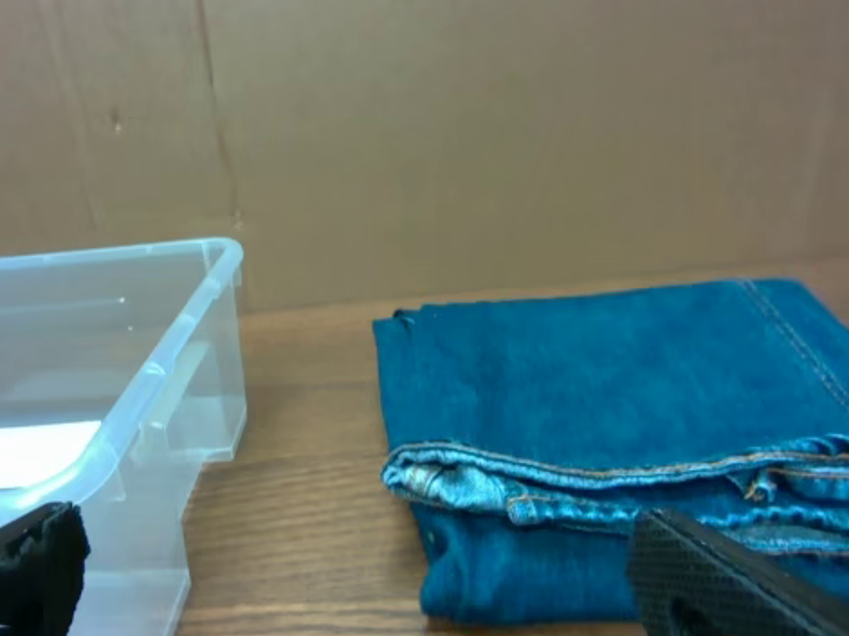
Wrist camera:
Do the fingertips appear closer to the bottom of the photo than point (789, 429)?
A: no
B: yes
B

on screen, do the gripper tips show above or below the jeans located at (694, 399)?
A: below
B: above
A

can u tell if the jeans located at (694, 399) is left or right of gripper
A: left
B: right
B

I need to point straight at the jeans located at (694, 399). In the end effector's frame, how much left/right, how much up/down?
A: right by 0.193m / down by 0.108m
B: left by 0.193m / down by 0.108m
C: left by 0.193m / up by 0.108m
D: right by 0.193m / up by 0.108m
A

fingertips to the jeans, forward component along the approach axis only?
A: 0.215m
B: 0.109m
A

